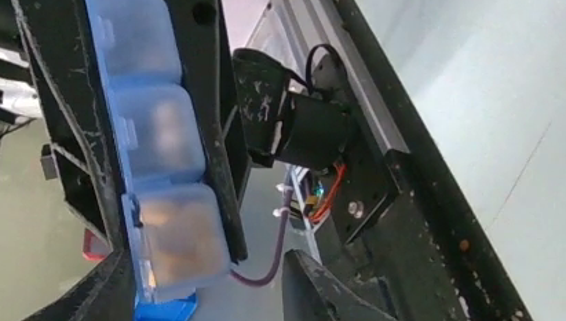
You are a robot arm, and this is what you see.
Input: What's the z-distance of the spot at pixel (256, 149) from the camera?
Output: The camera sees the spot at pixel (256, 149) at a depth of 478 mm.
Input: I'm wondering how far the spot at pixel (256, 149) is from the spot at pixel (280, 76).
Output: The direct distance between the spot at pixel (280, 76) and the spot at pixel (256, 149) works out to 61 mm.
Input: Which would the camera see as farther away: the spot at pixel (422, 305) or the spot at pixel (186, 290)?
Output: Checking the spot at pixel (422, 305) against the spot at pixel (186, 290), the farther from the camera turns out to be the spot at pixel (422, 305).
